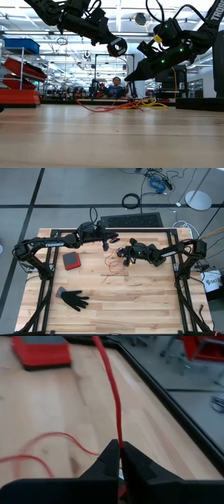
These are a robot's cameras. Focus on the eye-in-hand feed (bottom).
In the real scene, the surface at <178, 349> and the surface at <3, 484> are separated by 343.0 cm, point to point.
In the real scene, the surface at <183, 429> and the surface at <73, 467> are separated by 22.7 cm, point to point.
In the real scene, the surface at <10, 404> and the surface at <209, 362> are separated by 327.3 cm, point to point.
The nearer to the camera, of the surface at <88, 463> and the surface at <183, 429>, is the surface at <88, 463>.
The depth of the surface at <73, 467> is 19.0 cm.
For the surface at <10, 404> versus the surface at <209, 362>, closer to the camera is the surface at <10, 404>.
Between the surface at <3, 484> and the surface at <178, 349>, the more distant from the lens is the surface at <178, 349>.
